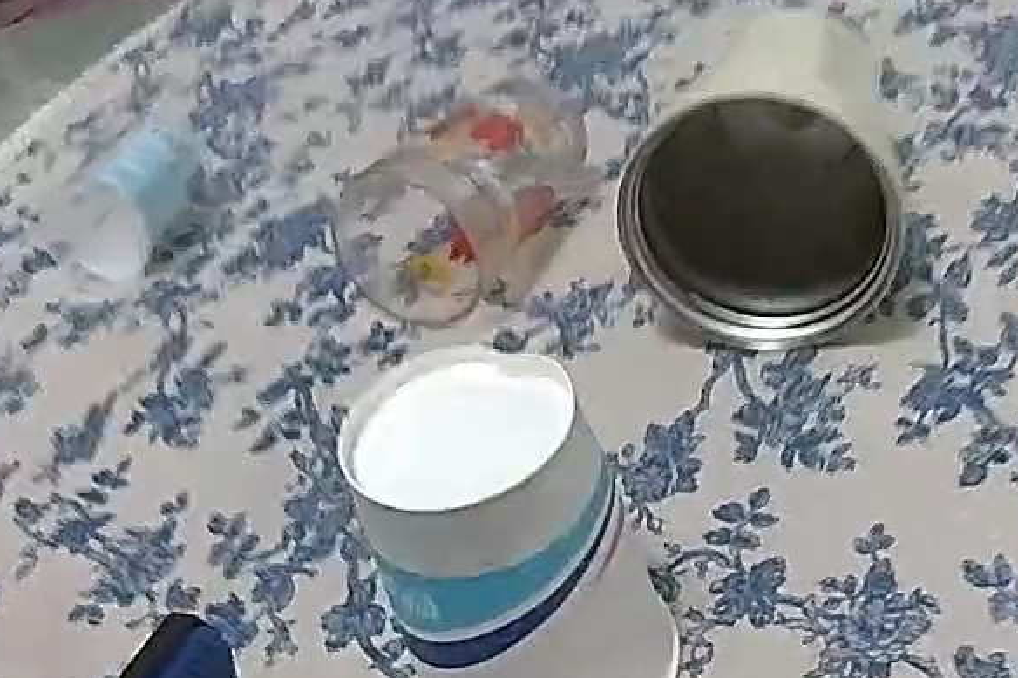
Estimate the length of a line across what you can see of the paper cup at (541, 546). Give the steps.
Real size ≈ 5.6 cm
Endpoints: (386, 601), (628, 516)
Size in the image = √((628 − 386)² + (601 − 516)²) = 256 px
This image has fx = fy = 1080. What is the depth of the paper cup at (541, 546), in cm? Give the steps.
Distance from the camera = focal length × real size ÷ size in the image = 1080 × 5.6 ÷ 256 = 23.6 cm
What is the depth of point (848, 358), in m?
0.35
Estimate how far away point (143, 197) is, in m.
0.46
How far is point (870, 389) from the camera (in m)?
0.34
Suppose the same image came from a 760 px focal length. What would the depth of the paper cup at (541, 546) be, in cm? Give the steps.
Distance from the camera = focal length × real size ÷ size in the image = 760 × 5.6 ÷ 256 = 16.6 cm
